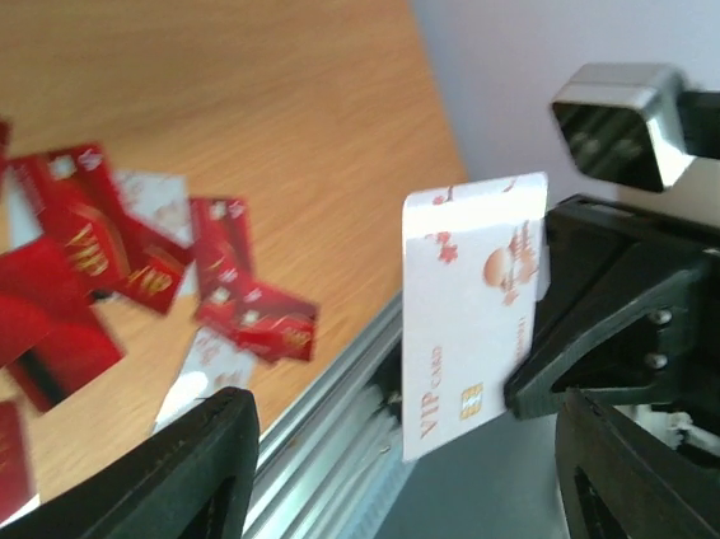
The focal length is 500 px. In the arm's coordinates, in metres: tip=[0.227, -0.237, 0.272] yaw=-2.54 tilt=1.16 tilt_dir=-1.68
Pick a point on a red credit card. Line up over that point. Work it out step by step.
Red credit card: at (20, 488)
Where the gripper would land: left of the picture
Error right in the picture ≈ 0.039 m
Error up in the picture ≈ -0.045 m
Picture right, in the arm's axes = (cos(yaw), sin(yaw)) = (cos(-2.54), sin(-2.54)) = (-0.824, -0.566)
Picture up, in the arm's axes = (-sin(yaw), cos(yaw)) = (0.566, -0.824)
Move = error right · picture right + error up · picture up = 0.039 · (-0.824, -0.566) + (-0.045) · (0.566, -0.824) = (-0.058, 0.015) m
Target = tip + move = (0.227, -0.237) + (-0.058, 0.015) = (0.169, -0.222) m
Length of the move = √((-0.058)² + 0.015²) = 0.060 m
Lined up already (within 0.02 m)? 0.060 ≥ 0.02, so no
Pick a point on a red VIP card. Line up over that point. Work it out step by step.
Red VIP card: at (57, 348)
Where the gripper would land: left of the picture
Error right in the picture ≈ 0.040 m
Error up in the picture ≈ 0.027 m
Picture right, in the arm's axes = (cos(yaw), sin(yaw)) = (cos(-2.54), sin(-2.54)) = (-0.824, -0.566)
Picture up, in the arm's axes = (-sin(yaw), cos(yaw)) = (0.566, -0.824)
Move = error right · picture right + error up · picture up = 0.040 · (-0.824, -0.566) + 0.027 · (0.566, -0.824) = (-0.018, -0.045) m
Target = tip + move = (0.227, -0.237) + (-0.018, -0.045) = (0.209, -0.282) m
Length of the move = √((-0.018)² + (-0.045)²) = 0.048 m
Lined up already (within 0.02 m)? 0.048 ≥ 0.02, so no
